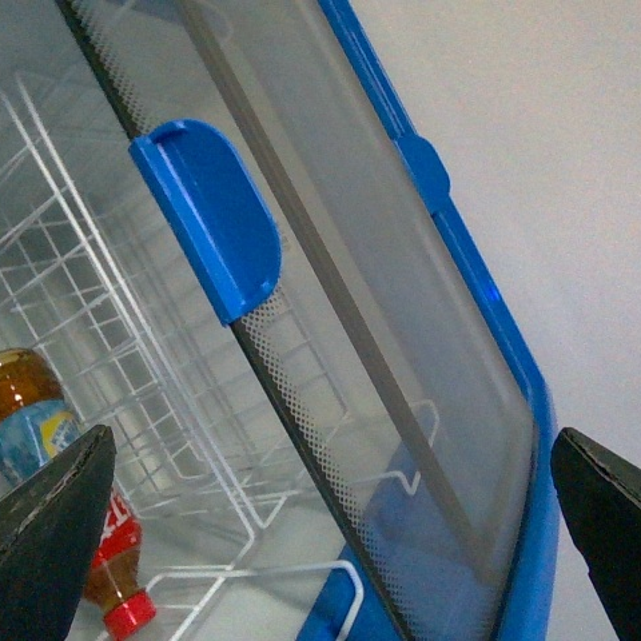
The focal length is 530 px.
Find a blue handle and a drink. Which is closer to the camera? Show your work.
Blue handle: pixel (211, 221), depth ≈ 20.3 cm
Drink: pixel (23, 436), depth ≈ 36.5 cm
Depths: 20.3 < 36.5
Answer: blue handle
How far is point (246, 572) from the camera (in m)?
0.36
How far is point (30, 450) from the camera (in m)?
0.36
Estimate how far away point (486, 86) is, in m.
0.52
